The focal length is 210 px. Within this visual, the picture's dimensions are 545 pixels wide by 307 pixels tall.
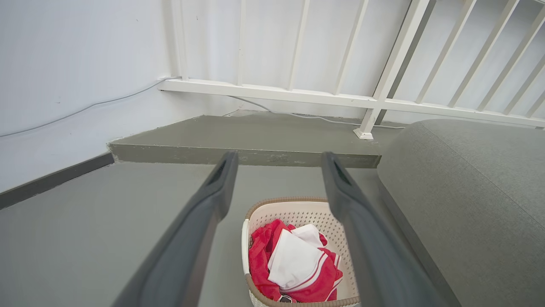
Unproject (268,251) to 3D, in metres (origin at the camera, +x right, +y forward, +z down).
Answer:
(-0.008, 0.480, 0.248)

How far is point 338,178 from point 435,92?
1220mm

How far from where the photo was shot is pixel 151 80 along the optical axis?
700 mm

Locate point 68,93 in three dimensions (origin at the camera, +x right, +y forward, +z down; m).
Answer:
(-0.556, 0.540, -0.144)

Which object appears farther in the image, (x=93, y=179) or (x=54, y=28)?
(x=93, y=179)

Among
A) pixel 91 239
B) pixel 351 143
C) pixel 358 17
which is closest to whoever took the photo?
pixel 91 239

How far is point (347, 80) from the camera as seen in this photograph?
3.474 ft

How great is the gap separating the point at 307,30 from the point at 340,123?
1.530 ft

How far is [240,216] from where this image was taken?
618 millimetres

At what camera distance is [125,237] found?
0.521 m

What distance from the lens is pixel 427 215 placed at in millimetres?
495

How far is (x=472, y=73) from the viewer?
0.843m

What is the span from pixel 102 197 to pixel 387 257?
2.560ft

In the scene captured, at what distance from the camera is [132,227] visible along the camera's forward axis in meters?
0.545

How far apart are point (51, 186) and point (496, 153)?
47.37 inches

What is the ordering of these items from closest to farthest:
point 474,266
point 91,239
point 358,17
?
point 474,266 < point 91,239 < point 358,17

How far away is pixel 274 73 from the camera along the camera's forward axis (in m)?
1.017

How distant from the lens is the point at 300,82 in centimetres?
105.0

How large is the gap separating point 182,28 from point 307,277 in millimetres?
790

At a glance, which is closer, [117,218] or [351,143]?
[117,218]

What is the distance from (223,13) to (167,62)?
29.0 centimetres

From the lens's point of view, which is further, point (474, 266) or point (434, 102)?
point (434, 102)

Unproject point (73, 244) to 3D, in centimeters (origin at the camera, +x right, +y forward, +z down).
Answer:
(-48.9, 48.3, 24.5)
